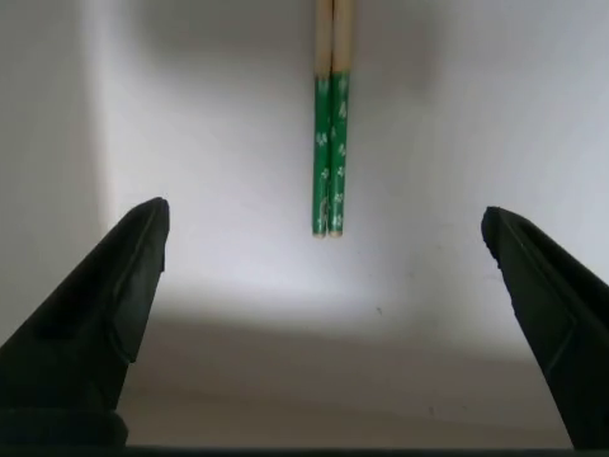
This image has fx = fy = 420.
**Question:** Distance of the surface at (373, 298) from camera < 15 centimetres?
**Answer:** no

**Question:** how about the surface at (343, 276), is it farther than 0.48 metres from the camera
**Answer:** no

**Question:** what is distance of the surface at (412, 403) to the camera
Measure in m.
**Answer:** 0.257

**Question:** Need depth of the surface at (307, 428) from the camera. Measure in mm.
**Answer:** 247

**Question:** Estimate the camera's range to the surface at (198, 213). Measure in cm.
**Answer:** 20.8

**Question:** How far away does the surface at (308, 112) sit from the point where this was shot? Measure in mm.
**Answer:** 191

